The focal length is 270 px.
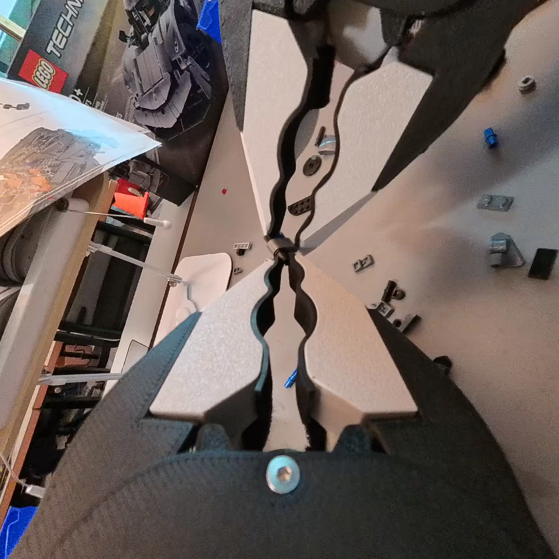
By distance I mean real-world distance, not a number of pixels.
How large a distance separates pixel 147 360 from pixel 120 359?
569mm

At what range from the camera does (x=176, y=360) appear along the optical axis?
7.6cm

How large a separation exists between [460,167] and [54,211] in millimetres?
340

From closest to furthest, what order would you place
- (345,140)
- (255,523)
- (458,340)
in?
(255,523) < (345,140) < (458,340)

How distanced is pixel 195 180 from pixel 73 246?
0.974 feet

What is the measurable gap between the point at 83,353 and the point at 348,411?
11.625ft

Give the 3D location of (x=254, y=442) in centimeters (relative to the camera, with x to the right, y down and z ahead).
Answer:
(-2.1, 14.3, 23.4)

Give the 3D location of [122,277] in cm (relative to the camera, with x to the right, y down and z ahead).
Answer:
(-69.9, -0.5, 123.4)

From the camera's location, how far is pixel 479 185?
0.177 m

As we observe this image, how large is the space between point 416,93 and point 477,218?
0.386 feet

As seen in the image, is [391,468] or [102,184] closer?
[391,468]

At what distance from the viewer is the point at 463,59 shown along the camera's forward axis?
81mm

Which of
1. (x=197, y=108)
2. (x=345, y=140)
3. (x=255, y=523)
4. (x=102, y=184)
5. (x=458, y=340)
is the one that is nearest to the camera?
(x=255, y=523)

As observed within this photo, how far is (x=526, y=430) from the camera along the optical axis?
0.128 m

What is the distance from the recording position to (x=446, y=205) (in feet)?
0.616

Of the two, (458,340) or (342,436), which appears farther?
(458,340)

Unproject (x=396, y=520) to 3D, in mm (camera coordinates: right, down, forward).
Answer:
(19, 39, 42)

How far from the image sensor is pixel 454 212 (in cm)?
18.3

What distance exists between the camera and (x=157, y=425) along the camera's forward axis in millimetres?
61

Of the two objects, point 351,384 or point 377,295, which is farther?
point 377,295

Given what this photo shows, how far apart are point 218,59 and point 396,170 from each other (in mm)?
597

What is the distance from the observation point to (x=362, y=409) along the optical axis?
62mm

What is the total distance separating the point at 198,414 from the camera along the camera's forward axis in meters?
0.062
